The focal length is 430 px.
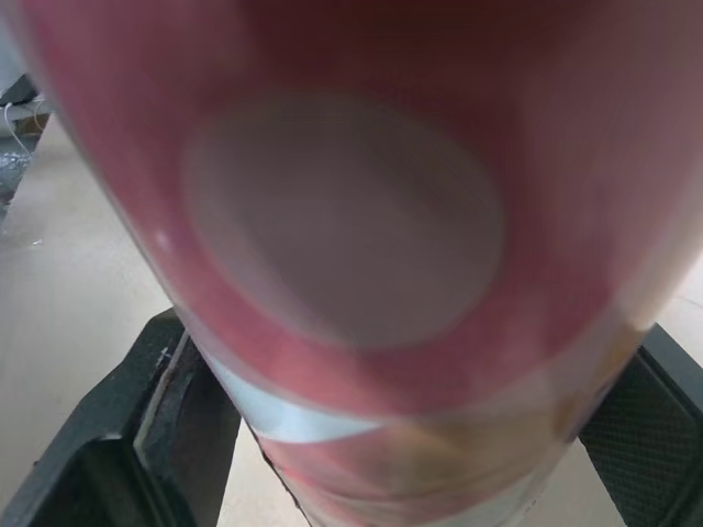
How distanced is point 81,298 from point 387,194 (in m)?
0.188

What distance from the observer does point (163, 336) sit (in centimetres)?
6.8

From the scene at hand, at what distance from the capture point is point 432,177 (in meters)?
0.032

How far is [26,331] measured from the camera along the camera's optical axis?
17.0 centimetres

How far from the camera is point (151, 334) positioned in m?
0.069

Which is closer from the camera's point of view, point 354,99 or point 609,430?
point 354,99

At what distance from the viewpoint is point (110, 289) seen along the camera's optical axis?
0.179 meters

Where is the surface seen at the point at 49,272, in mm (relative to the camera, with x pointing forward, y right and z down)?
(192, -138, 4)

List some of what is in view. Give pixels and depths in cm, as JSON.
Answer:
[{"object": "tube", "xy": [363, 251], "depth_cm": 3.3}]

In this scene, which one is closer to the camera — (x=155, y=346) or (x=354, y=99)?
(x=354, y=99)

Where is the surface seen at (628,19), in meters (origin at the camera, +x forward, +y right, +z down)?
(0.030, 0.020, -0.018)

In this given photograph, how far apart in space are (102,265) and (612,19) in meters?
0.207

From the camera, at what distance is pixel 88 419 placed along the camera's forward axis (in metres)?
0.056

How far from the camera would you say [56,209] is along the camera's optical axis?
225 millimetres

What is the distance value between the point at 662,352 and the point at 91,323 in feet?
0.601

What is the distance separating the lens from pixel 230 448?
71mm

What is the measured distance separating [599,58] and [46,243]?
24.3 cm

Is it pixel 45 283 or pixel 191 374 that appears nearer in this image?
pixel 191 374
